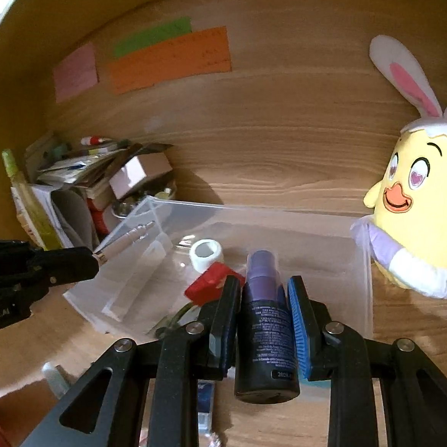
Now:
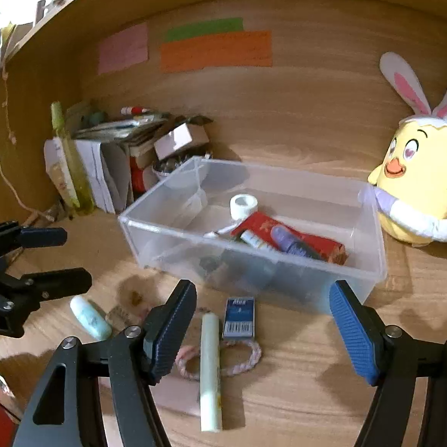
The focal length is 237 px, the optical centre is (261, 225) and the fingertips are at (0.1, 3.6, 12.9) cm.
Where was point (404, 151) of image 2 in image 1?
[409, 176]
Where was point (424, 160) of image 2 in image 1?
[438, 187]
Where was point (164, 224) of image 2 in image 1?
[122, 281]
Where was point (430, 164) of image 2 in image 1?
[445, 192]
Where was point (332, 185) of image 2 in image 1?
[314, 225]
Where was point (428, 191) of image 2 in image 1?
[442, 234]
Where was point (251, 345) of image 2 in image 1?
[208, 437]
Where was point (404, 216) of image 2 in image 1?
[408, 274]
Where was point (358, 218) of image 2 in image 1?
[346, 267]
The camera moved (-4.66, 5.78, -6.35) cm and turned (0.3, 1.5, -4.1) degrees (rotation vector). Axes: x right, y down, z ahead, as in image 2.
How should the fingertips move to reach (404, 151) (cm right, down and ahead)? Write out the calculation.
Same point in image 1: (409, 176)
Lens distortion: too large to triangulate
Estimated depth ≈ 24.7 cm
Right of the camera ≈ 18.0 cm
Down from the camera ≈ -9.3 cm
From the fingertips = (right, down, depth) - fingertips = (18.0, -9.3, 24.7) - (0.1, 3.6, 12.9) = (17.9, -12.9, 11.8) cm
Between the fingers? no
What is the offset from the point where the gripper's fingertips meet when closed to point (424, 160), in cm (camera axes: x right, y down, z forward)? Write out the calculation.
Same point in image 1: (438, 187)
Lens distortion: too large to triangulate
Estimated depth ≈ 21.9 cm
Right of the camera ≈ 19.0 cm
Down from the camera ≈ -7.6 cm
From the fingertips = (right, down, depth) - fingertips = (19.0, -7.6, 21.9) - (0.1, 3.6, 12.9) = (18.9, -11.2, 9.0) cm
Between the fingers? no
